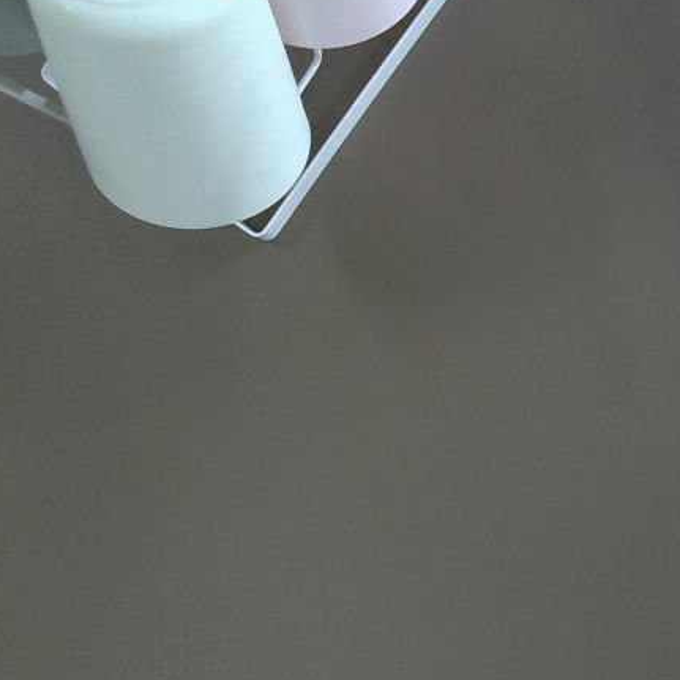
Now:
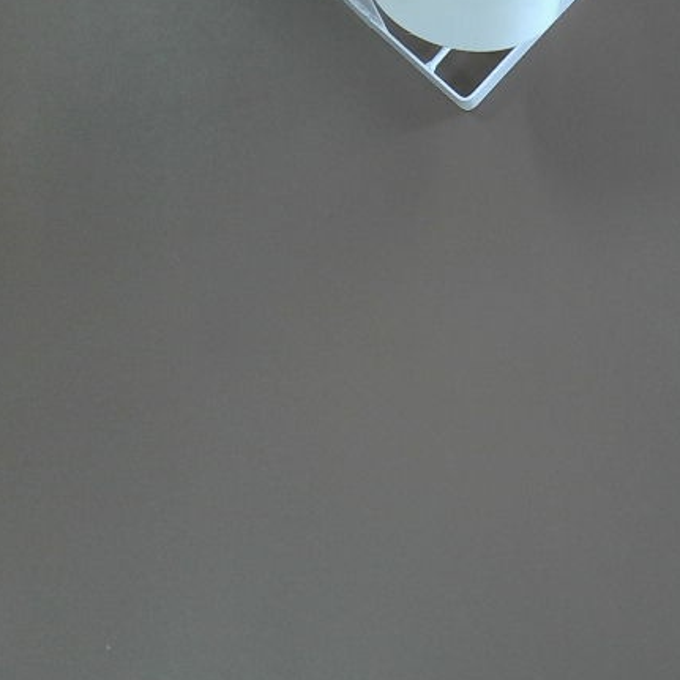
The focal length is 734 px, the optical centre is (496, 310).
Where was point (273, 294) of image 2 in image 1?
[84, 466]
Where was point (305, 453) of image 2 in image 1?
[140, 629]
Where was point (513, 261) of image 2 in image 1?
[330, 398]
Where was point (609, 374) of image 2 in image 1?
[445, 505]
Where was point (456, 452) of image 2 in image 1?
[297, 607]
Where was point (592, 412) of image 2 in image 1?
[432, 547]
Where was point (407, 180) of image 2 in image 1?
[208, 327]
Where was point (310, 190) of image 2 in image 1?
[107, 350]
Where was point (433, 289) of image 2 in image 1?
[250, 439]
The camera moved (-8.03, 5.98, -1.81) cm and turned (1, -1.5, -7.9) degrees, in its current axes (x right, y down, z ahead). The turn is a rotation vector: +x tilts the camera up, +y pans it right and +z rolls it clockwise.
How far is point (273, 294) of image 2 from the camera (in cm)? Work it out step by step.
Same point in image 1: (84, 466)
Lens distortion: small
With the camera's turn undone = (84, 466) rotated by (-1, 1.5, 7.9) degrees = (90, 421)
Parallax in x = 90 - 273 = -183 px
Pixels from centre = 90 - 496 = -406 px
Depth = (focal length * move right - pixels from centre * move ahead) / parallax = (734 * (-8.03) - (-406) * (-1.81)) / (-183) = (-5894.02 - 734.86) / (-183) = -6628.88 / (-183) = 36.2 cm
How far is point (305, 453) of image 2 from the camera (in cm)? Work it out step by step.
Same point in image 1: (140, 629)
Lens distortion: small
With the camera's turn undone = (140, 629) rotated by (-1, 1.5, 7.9) degrees = (120, 590)
Parallax in x = 120 - 305 = -185 px
Pixels from centre = 120 - 496 = -376 px
Depth = (focal length * move right - pixels from centre * move ahead) / parallax = (734 * (-8.03) - (-376) * (-1.81)) / (-185) = (-5894.02 - 680.56) / (-185) = -6574.58 / (-185) = 35.5 cm
